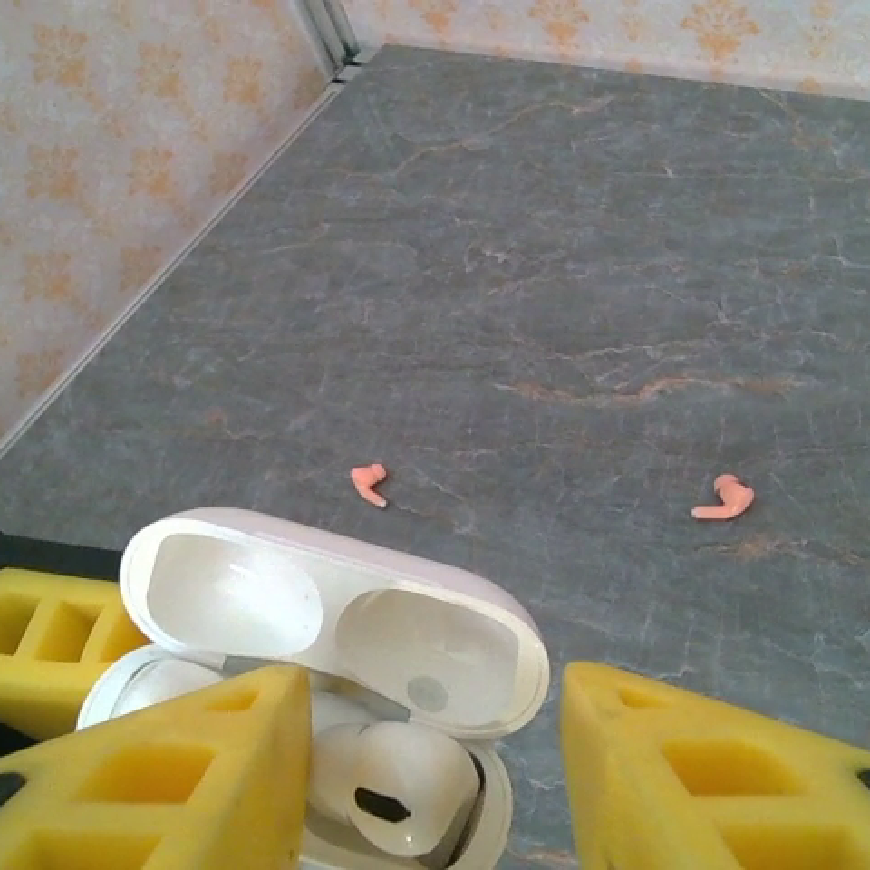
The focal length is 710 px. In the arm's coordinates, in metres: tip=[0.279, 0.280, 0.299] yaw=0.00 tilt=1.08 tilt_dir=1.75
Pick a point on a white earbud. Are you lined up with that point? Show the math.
White earbud: at (399, 780)
Where the gripper would land, going straight down: (442, 700)
Offset right in the picture ≈ -0.005 m
Offset up in the picture ≈ -0.010 m
Picture right, in the arm's axes = (cos(yaw), sin(yaw)) = (cos(0.00), sin(0.00)) = (1.000, 0.000)
Picture up, in the arm's axes = (-sin(yaw), cos(yaw)) = (0.000, 1.000)
Move = offset right * picture right + offset up * picture up = -0.005 * (1.000, 0.000) + (-0.010) * (0.000, 1.000) = (-0.005, -0.010) m
Goal = tip + move = (0.279, 0.280) + (-0.005, -0.010) = (0.274, 0.270) m
Length of the move = sqrt((-0.005)^2 + (-0.010)^2) = 0.011 m
Lined up (within 0.02 m)? 0.011 < 0.02, so yes
